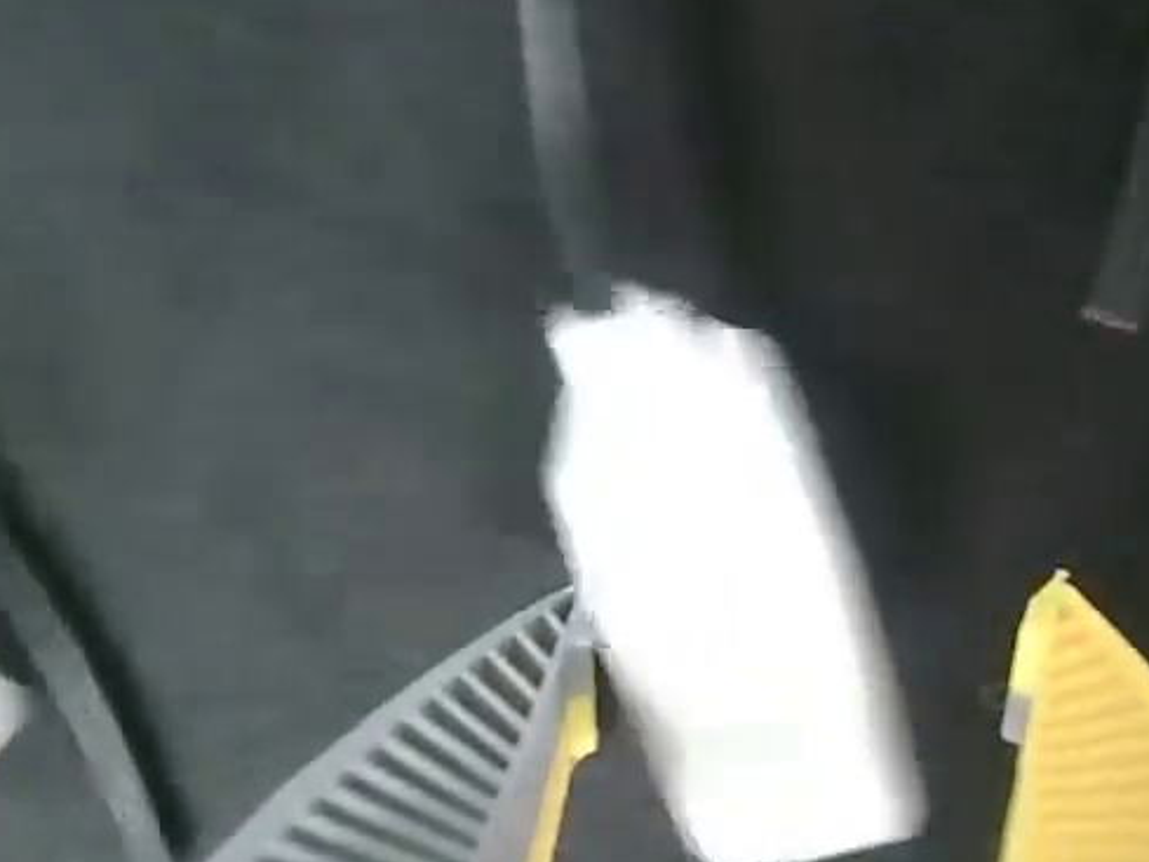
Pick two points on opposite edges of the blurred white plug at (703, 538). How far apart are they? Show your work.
Physical size ≈ 6.4 cm
Opposite edges: (612, 289), (820, 858)
Size in pixels = √((820 - 612)² + (858 - 289)²) = 606 px
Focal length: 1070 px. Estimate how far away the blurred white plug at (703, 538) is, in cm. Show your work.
Depth = focal length × physical size / size in pixels = 1070 × 6.4 / 606 = 11.3 cm
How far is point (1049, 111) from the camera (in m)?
0.108
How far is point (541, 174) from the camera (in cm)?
11.0
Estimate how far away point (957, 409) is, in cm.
11.9
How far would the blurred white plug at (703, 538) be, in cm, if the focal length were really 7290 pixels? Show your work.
Depth = focal length × physical size / size in pixels = 7290 × 6.4 / 606 = 77.0 cm
